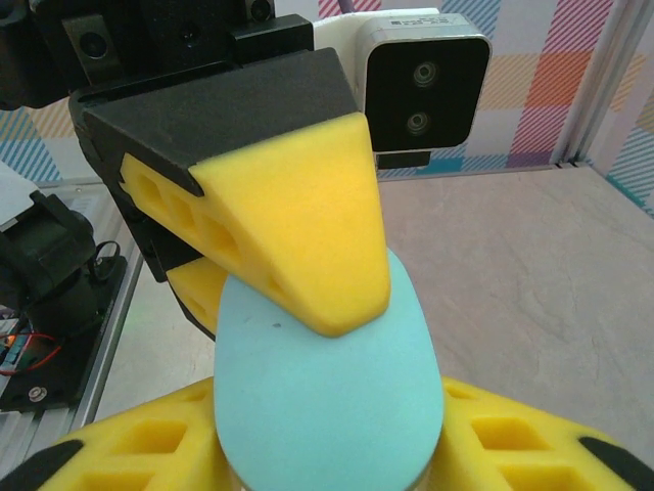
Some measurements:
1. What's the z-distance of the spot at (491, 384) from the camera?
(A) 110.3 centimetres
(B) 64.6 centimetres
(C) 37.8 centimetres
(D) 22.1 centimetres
C
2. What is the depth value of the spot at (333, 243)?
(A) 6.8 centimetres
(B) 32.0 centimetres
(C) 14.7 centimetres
A
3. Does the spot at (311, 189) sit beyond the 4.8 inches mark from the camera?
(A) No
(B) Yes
A
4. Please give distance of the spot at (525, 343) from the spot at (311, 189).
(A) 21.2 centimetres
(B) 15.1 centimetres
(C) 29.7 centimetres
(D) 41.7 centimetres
D
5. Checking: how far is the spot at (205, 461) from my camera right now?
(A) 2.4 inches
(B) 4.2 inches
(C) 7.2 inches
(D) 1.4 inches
A
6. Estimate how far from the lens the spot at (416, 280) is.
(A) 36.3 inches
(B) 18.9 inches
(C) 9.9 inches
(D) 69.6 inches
B
